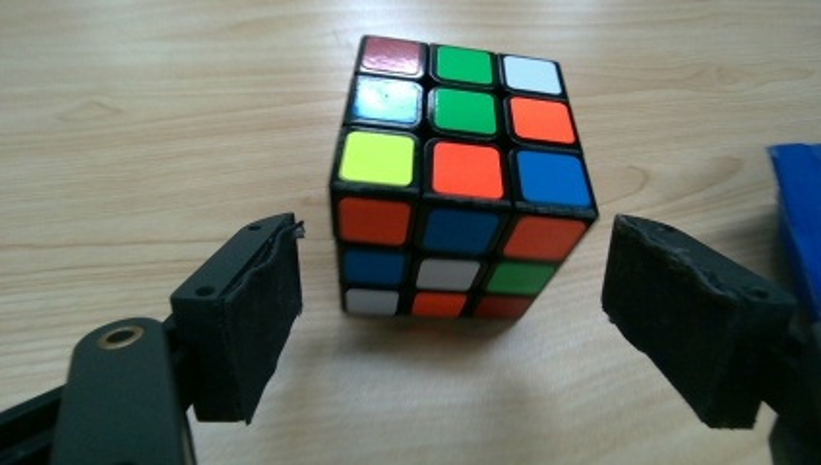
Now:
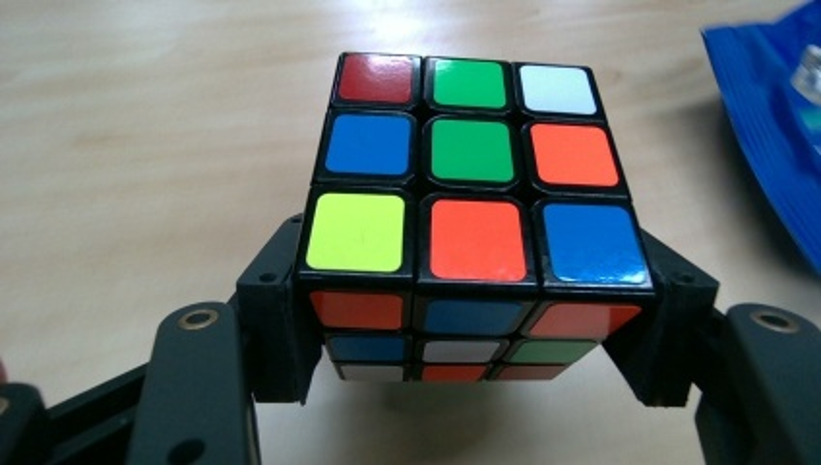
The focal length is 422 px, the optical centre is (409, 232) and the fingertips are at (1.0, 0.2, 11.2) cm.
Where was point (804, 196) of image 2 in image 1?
out of view
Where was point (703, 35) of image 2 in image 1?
[771, 153]
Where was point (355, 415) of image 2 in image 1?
out of view
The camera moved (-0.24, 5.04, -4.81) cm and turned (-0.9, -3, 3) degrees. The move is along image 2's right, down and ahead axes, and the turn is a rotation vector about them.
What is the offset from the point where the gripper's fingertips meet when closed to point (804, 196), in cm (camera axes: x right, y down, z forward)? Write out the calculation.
Same point in image 1: out of view, so can't triangulate
Depth ≈ 14.3 cm
Right of the camera = (x − centre x) × depth / focal length = (804 − 409) × 14.3 / 422 = 13.4 cm
Down from the camera = (y − centre y) × depth / focal length = (196 − 232) × 14.3 / 422 = -1.2 cm
Offset = (right, down, depth) − fingertips = (13.4, -1.2, 14.3) − (1.0, 0.2, 11.2) = (12.4, -1.4, 3.1) cm
If I closed now, would that point be between the fingertips? no
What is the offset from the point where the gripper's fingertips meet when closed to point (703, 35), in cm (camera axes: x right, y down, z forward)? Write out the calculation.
Same point in image 1: (771, 153)
Lens distortion: small
Without the rotation = (771, 153) rotated by (0.9, 3, -3) degrees = (807, 122)
Shift in x = 807 − 703 = 104 px
Pixels from centre = 807 − 409 = 398 px
Depth = (focal length × move right − pixels from centre × move ahead) / shift = (422 × (-0.24) − 398 × (-4.81)) / 104 = (-101.28 − (-1914.38)) / 104 = 1813.1 / 104 = 17.4 cm
Right of the camera ≈ 12.3 cm
Down from the camera ≈ -8.2 cm
Offset = (right, down, depth) − fingertips = (12.3, -8.2, 17.4) − (1.0, 0.2, 11.2) = (11.3, -8.4, 6.2) cm
If I closed now, would that point be between the fingertips? no
